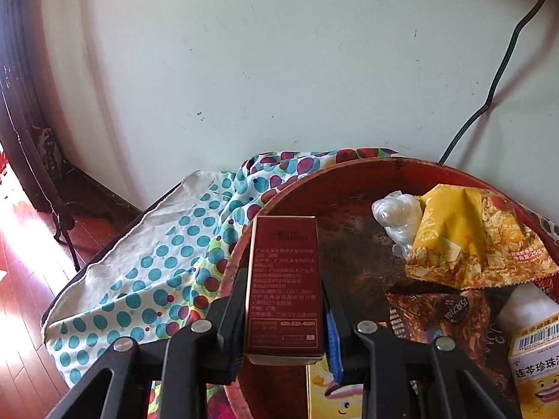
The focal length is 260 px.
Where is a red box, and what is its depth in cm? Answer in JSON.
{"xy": [284, 330], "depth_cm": 8.3}
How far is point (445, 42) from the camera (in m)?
0.219
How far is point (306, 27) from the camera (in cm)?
29.5
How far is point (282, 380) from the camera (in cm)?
14.5
